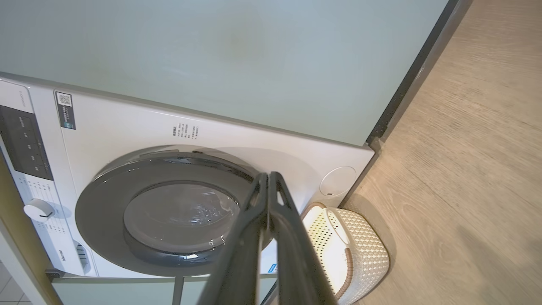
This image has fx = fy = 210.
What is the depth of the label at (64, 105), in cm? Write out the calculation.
Physical size ~ 6.1 cm
Edges: (63, 92), (67, 128)
Apparent size = sqrt((67 - 63)**2 + (128 - 92)**2) = 36 px
Distance = focal length * physical size / apparent size = 210 * 6.1 / 36 = 35.6 cm
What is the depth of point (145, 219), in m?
0.531
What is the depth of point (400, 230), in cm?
47.1
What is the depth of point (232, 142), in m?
0.431
